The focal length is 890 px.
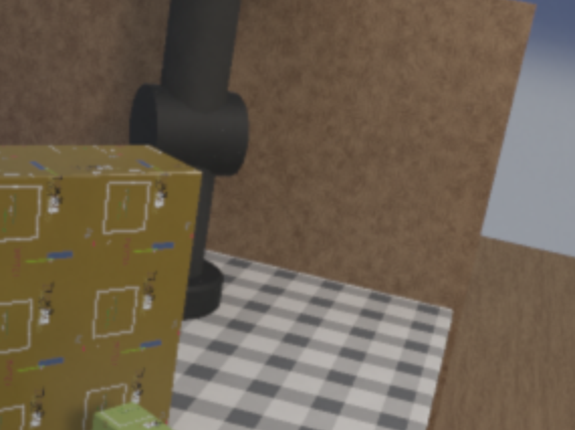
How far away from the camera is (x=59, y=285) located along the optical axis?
1.739ft

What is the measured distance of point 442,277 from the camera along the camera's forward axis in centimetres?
98.4

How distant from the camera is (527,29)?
0.901 m

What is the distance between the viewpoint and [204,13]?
778mm

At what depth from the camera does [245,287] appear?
37.55 inches

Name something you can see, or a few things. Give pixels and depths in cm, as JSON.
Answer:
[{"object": "box", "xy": [41, 295], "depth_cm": 52.5}]

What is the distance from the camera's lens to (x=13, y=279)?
0.510m

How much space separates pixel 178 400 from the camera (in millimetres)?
699

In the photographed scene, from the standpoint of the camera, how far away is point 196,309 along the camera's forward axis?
2.775ft
